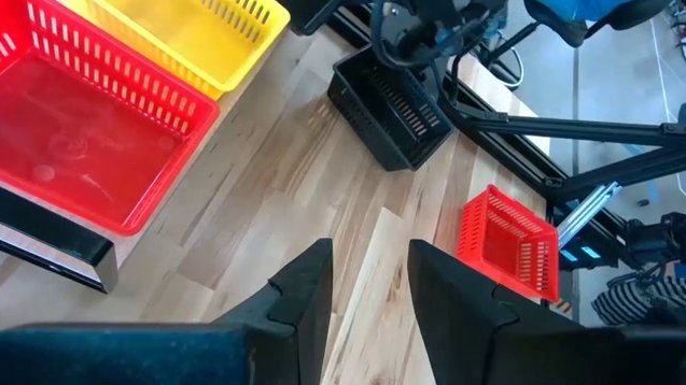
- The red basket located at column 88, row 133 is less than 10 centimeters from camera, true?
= No
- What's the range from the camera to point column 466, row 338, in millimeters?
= 68
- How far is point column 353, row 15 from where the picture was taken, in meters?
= 0.498
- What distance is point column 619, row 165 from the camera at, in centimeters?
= 52.8
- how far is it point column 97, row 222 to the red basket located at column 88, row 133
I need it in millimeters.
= 109
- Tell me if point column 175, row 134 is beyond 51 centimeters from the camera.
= No
